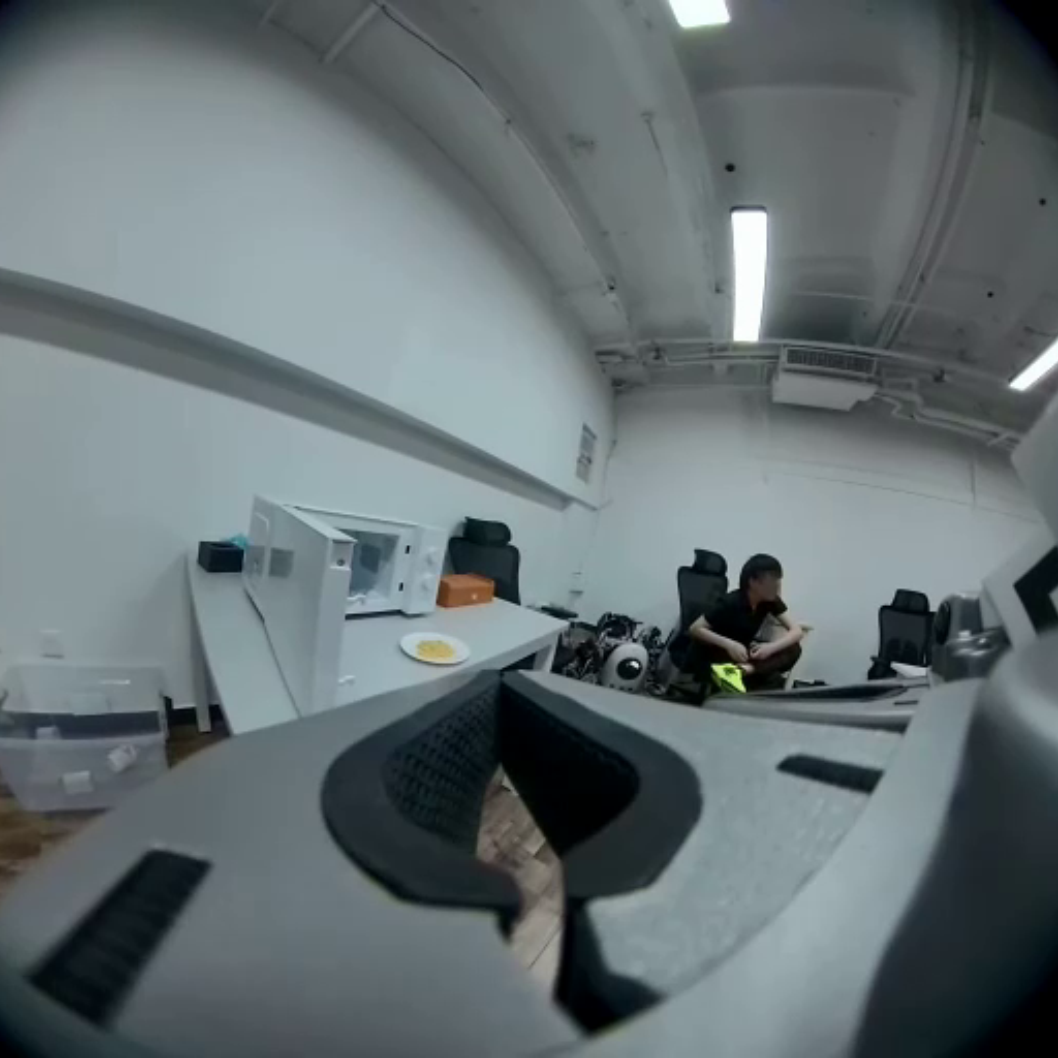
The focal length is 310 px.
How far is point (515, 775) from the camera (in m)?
0.09
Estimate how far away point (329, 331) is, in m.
1.02
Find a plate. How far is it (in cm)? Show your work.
Position in the image: (434, 649)
Edges: (401, 649), (468, 649)
Size in the image = 468 - 401 = 67 px
Real size ≈ 14.8 cm
Depth = focal length * real size / size in the image = 310 * 14.8 / 67 = 68.5 cm
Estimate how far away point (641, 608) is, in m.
3.21
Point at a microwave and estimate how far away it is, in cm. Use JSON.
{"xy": [362, 561], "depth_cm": 89.5}
